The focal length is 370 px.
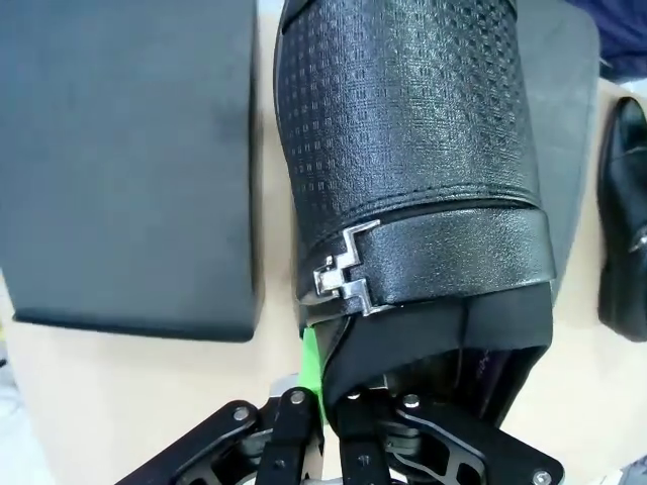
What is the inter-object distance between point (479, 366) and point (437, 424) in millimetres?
24

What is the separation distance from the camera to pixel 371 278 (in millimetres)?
88

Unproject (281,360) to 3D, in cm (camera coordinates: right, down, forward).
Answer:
(-4.0, 9.8, 31.2)

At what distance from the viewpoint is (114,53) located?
167 millimetres

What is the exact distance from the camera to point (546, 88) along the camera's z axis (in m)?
0.20

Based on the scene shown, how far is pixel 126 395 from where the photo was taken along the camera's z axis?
303 mm

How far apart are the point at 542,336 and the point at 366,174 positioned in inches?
2.57

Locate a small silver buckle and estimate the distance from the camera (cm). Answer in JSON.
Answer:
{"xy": [344, 278], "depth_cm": 9.1}

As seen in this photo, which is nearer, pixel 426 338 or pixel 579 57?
pixel 426 338

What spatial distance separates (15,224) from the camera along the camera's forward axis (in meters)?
0.20

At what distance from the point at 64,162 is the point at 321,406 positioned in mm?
212

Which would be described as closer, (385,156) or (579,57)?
(385,156)

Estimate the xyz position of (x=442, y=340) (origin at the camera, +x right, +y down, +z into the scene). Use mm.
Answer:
(29, 23, 88)

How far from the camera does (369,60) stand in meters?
0.08

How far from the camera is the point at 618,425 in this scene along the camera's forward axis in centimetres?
38.7

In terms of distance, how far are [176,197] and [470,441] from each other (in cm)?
19.5

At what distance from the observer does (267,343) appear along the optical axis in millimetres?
309

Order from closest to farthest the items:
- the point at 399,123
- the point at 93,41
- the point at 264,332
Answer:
the point at 399,123
the point at 93,41
the point at 264,332
